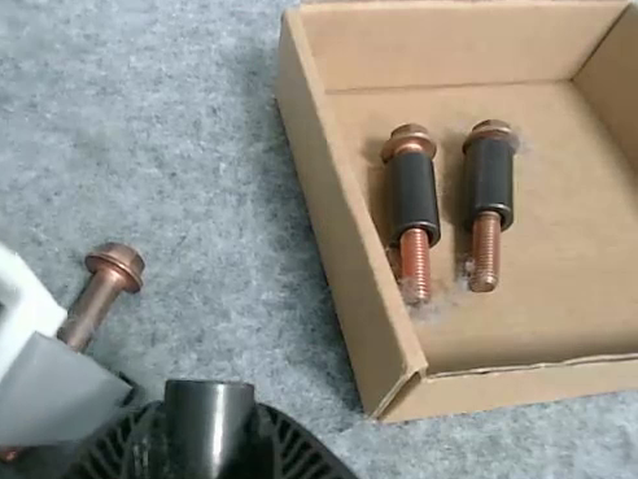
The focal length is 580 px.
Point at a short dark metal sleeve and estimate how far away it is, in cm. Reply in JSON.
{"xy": [411, 182], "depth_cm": 21.4}
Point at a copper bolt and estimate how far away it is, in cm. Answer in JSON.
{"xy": [114, 264], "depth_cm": 18.7}
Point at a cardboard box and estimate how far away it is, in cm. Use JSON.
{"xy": [368, 66], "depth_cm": 24.7}
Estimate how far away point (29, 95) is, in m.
0.237
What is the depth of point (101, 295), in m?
0.185
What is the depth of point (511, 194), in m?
0.216
